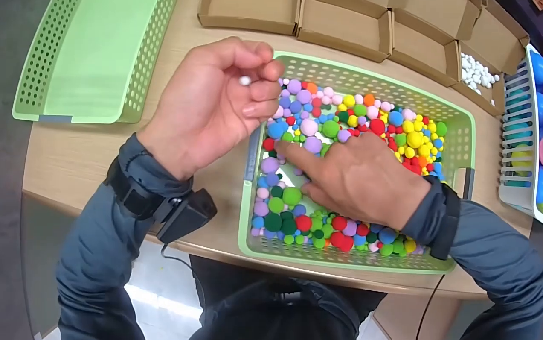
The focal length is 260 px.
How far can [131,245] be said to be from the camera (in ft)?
0.744

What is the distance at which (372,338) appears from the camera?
40.90 inches

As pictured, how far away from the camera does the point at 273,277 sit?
0.484m

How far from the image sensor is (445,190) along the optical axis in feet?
0.738

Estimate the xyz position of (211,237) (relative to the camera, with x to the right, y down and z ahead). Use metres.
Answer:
(-0.092, 0.103, 0.386)

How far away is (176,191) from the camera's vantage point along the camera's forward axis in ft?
0.691

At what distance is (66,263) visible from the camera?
0.697 feet

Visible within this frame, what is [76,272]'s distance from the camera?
0.699ft

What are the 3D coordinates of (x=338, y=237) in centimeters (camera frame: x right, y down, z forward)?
(9.5, 9.1, 34.7)

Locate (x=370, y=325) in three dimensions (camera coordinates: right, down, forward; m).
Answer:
(0.517, 0.752, 1.076)

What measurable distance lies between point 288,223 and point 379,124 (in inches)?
8.18

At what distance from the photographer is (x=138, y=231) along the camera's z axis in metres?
0.225

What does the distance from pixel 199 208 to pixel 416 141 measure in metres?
0.329

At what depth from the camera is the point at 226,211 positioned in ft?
1.257

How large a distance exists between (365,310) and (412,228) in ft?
1.432
